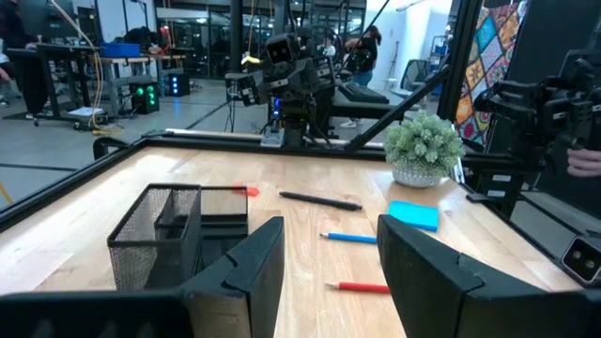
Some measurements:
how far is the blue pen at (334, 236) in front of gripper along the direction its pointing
It's 27.2 cm.

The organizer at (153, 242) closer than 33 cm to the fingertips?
yes

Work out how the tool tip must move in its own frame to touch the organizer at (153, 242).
Measured from the fingertips in the tool frame, the organizer at (153, 242) lies 12.4 cm to the left, 7.3 cm down and 10.0 cm forward.

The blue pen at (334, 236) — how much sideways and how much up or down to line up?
Go 3.3 cm to the right and 17.3 cm down.

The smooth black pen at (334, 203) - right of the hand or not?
yes

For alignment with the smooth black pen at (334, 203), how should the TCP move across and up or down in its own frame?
To line the gripper up with the smooth black pen at (334, 203) in its own frame, it should move 4.2 cm to the right and 17.0 cm down.

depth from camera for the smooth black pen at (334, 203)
It's 51.4 cm away.

